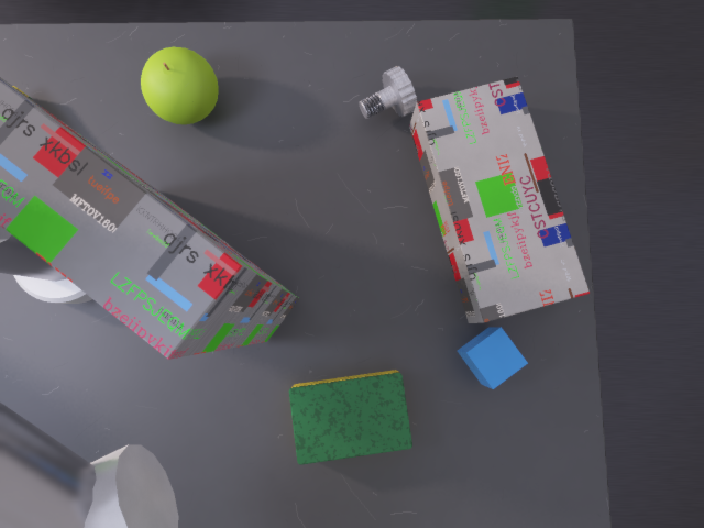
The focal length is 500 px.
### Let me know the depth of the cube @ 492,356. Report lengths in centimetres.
46.0

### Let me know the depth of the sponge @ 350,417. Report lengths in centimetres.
45.8

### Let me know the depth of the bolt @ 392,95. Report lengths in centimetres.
50.0

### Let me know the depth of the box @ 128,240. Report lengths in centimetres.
23.3

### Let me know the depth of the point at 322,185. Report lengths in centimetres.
52.2

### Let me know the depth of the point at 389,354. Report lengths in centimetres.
50.0

